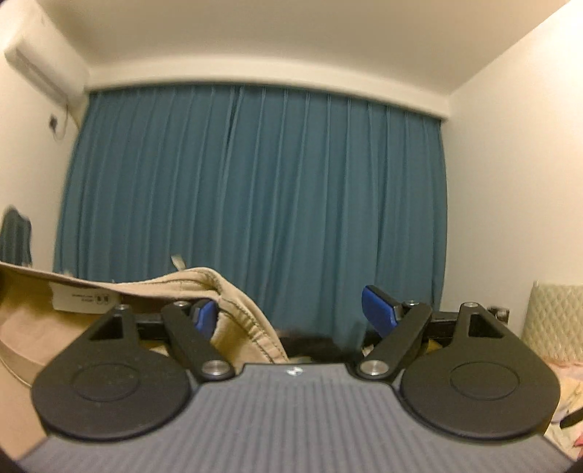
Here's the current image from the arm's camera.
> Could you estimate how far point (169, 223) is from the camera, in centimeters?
180.5 centimeters.
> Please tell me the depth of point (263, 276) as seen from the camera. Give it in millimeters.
The depth is 1819 millimeters.
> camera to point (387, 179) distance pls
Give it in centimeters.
200.9 centimeters from the camera.
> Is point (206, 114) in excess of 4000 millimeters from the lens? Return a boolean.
false
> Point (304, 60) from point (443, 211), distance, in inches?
Estimated: 66.9 inches.
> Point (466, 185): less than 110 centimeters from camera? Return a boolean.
false
